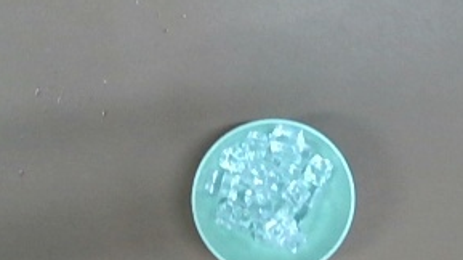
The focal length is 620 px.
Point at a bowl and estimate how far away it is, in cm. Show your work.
Position in the image: (210, 225)
Edges: (191, 199), (354, 199)
Size in pixels = 354 − 191 = 163 px
Actual size ≈ 13.8 cm
Depth = focal length × actual size / size in pixels = 620 × 13.8 / 163 = 52.5 cm
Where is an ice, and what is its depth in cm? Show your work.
Position in the image: (274, 182)
Edges: (247, 234), (287, 126)
Size in pixels = √((287 − 247)² + (234 − 126)²) = 115 px
Actual size ≈ 10.3 cm
Depth = focal length × actual size / size in pixels = 620 × 10.3 / 115 = 55.5 cm
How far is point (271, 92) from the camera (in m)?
0.553
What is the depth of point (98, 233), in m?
0.563
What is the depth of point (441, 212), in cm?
57.3
